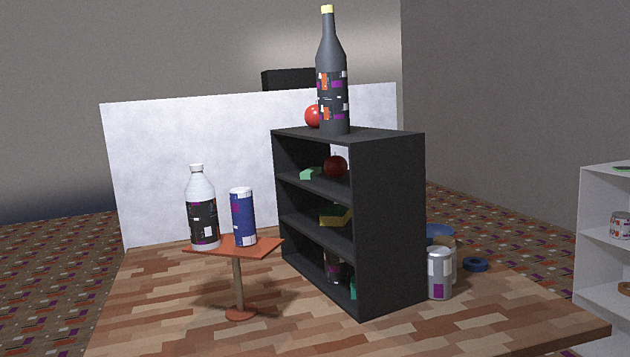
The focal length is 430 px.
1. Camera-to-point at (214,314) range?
1068 mm or so.
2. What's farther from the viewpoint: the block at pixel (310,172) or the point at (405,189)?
That would be the block at pixel (310,172).
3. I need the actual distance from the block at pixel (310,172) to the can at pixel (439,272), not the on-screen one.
~432 mm
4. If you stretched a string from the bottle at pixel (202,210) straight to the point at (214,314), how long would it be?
Best guess: 280 mm.
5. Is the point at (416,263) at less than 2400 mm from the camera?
yes
